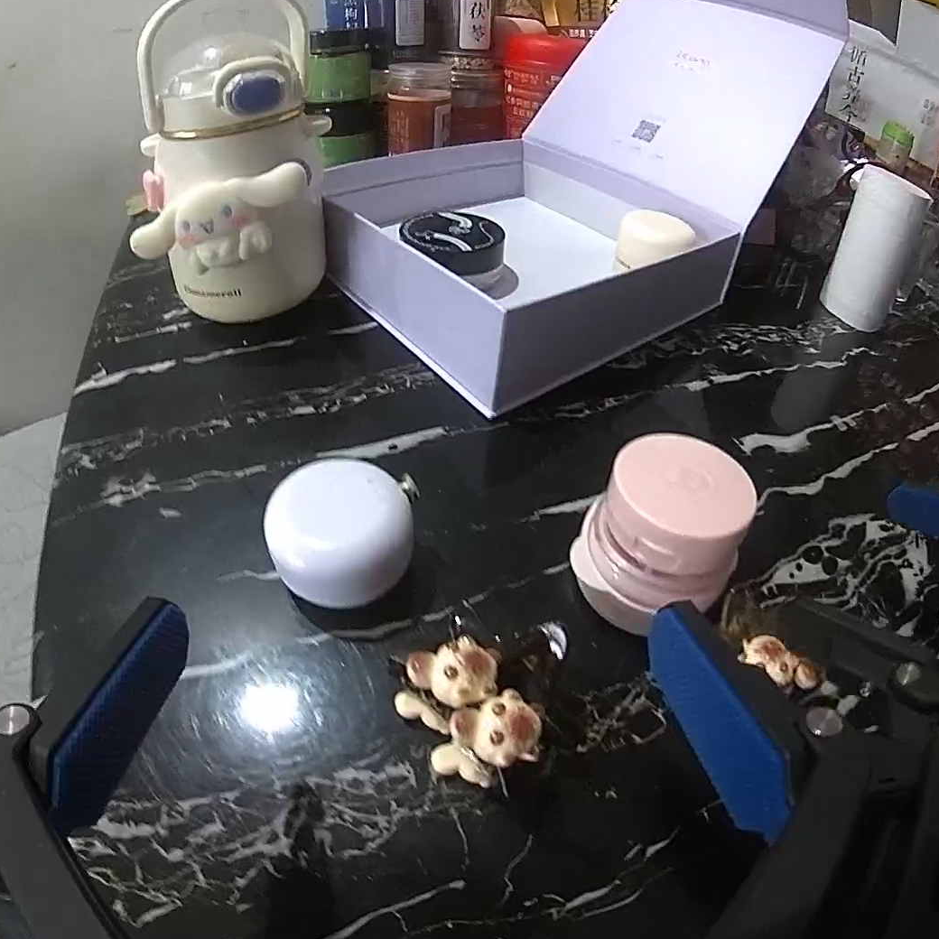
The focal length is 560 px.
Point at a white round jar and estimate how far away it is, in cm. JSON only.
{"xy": [339, 531], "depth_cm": 17.2}
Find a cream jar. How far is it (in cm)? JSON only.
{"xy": [655, 237], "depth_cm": 31.2}
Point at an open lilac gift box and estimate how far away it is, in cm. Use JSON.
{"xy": [583, 328], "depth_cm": 26.1}
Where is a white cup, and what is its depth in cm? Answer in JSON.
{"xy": [872, 246], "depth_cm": 30.6}
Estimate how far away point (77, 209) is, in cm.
53.6
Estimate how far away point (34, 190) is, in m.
0.50
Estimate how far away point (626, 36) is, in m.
0.38
